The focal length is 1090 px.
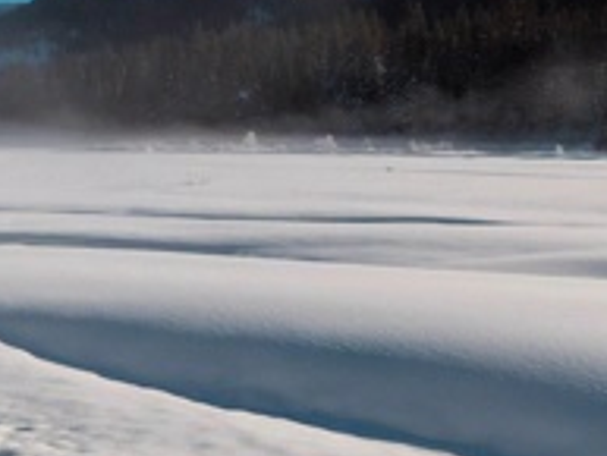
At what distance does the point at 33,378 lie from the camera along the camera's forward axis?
56.1 feet

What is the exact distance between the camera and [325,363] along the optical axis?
1709 centimetres

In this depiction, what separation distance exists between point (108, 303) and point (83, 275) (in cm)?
309

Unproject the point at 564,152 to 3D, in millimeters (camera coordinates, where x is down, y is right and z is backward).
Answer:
(-5201, 18146, -84179)

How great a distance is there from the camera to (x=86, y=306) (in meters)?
20.4

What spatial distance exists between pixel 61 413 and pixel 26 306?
18.3 ft

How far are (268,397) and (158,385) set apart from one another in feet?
6.19

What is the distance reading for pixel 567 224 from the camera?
31485mm

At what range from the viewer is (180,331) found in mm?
18668

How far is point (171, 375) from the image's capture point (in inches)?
692

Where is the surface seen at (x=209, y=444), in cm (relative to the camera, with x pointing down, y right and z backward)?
(291, -126, -1449)

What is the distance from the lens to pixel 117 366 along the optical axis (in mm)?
18113

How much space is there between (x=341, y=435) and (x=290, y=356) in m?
2.37

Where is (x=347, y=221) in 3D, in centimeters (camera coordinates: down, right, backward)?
(-15, 119, -3318)

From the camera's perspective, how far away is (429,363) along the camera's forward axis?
54.4 ft

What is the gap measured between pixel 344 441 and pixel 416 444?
3.15 ft

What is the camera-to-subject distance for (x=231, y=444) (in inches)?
571
